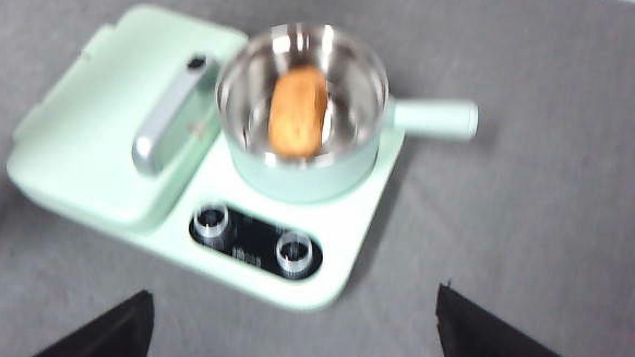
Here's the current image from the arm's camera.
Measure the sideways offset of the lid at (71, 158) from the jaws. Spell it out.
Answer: left by two hundred nineteen millimetres
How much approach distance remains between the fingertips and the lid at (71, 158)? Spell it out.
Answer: three hundred fifty-nine millimetres
